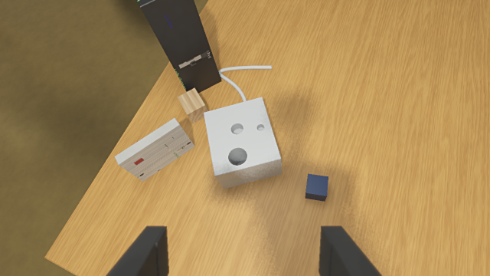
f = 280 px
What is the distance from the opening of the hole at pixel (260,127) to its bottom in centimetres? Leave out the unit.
1
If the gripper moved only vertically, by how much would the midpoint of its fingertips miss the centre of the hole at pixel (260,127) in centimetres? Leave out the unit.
18
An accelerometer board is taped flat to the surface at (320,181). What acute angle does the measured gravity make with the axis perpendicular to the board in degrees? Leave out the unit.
0
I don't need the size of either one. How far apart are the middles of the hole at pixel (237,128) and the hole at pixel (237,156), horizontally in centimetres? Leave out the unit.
4
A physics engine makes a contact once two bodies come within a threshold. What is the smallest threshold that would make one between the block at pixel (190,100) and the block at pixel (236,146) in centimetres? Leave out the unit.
3
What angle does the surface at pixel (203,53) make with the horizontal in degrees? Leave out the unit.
90
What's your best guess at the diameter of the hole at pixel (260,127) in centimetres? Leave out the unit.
1
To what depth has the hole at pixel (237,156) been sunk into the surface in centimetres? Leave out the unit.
5
